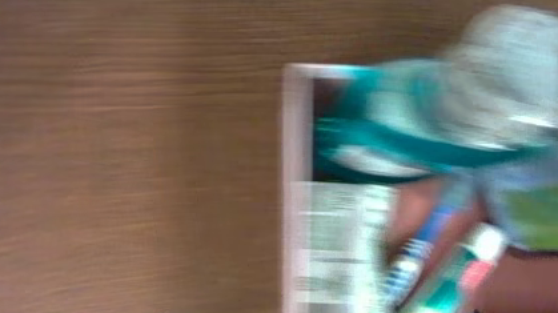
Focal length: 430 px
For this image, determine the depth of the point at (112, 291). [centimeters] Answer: Roughly 26.0 cm from the viewpoint.
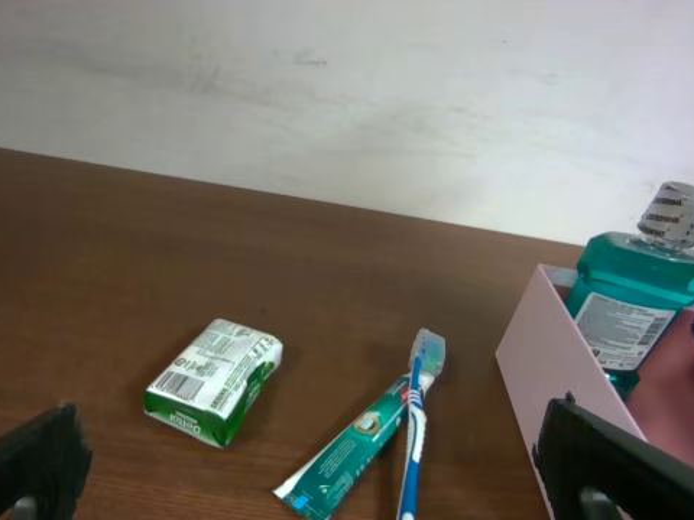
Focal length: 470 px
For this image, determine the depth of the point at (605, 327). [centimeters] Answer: Roughly 34.2 cm from the viewpoint.
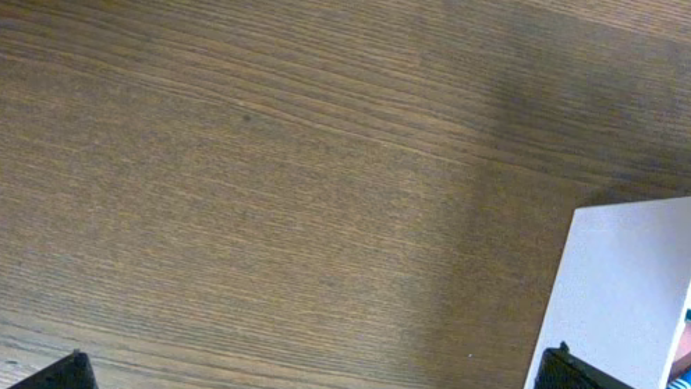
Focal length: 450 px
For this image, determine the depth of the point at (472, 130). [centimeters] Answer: Roughly 27.7 cm from the viewpoint.
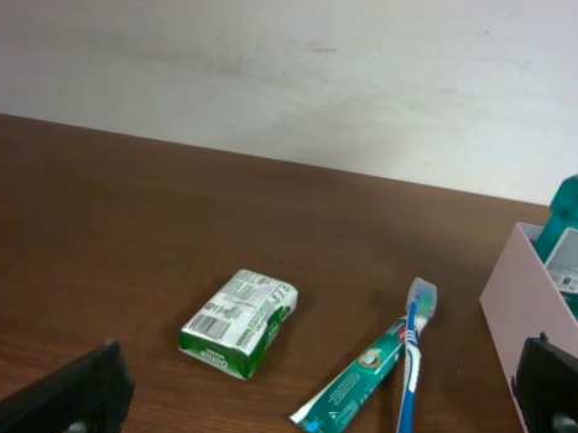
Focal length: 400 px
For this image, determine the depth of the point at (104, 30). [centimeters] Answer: Roughly 57.0 cm from the viewpoint.
